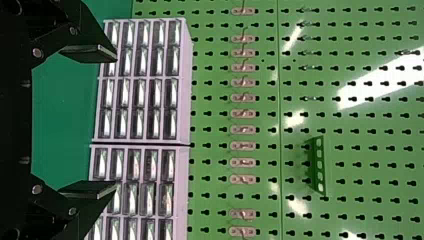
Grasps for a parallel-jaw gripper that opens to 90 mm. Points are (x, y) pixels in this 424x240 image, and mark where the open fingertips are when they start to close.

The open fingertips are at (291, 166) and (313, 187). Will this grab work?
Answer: No

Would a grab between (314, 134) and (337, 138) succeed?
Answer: No

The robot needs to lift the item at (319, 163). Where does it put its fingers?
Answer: [[310, 163], [335, 169]]

